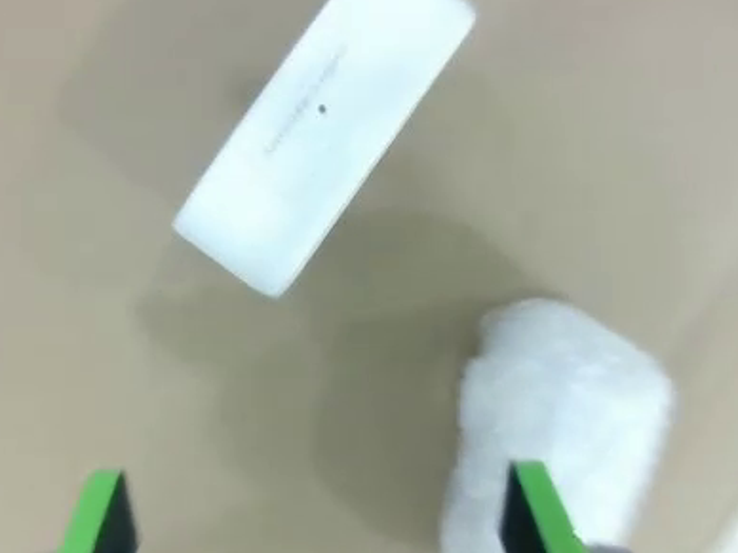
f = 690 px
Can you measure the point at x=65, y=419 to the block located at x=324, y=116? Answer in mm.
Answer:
~197 mm
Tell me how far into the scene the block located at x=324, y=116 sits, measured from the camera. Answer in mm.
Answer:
~239 mm
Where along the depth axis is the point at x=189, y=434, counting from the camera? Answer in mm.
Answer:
~325 mm
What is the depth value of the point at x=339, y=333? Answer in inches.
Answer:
~13.0 in
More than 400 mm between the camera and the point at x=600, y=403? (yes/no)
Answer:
no
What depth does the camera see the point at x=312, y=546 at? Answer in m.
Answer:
~0.349 m
